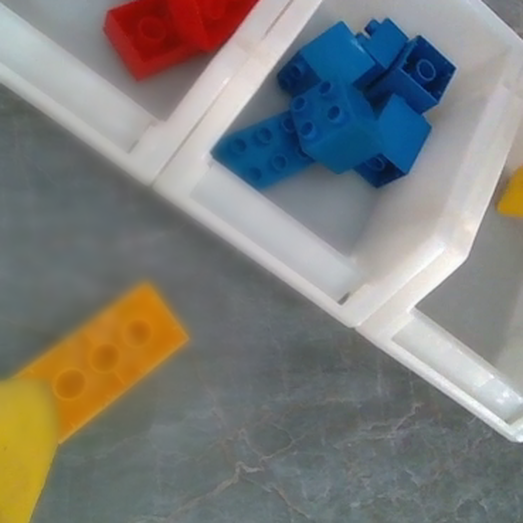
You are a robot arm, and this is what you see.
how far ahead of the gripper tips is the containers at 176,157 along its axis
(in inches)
6.1 in
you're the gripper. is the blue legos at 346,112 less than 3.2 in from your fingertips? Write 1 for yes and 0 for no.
0
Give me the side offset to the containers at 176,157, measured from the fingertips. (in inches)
Left by 2.5 in
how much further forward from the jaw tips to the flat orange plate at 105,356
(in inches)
4.3 in
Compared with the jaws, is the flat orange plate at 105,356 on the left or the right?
Left
